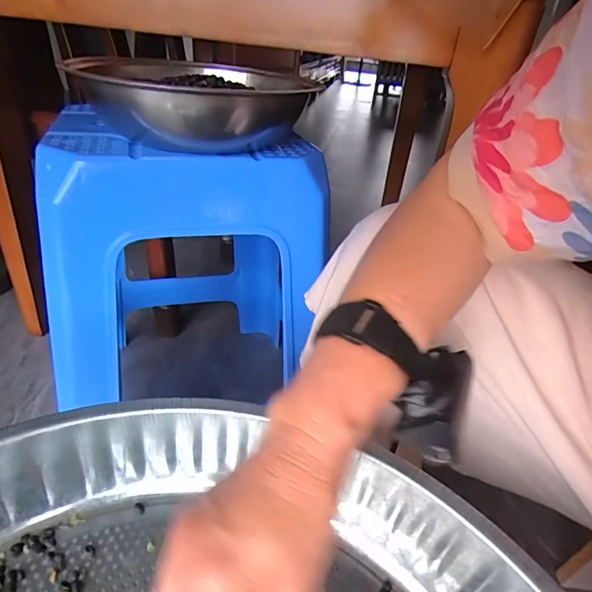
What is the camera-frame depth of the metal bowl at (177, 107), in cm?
47.2
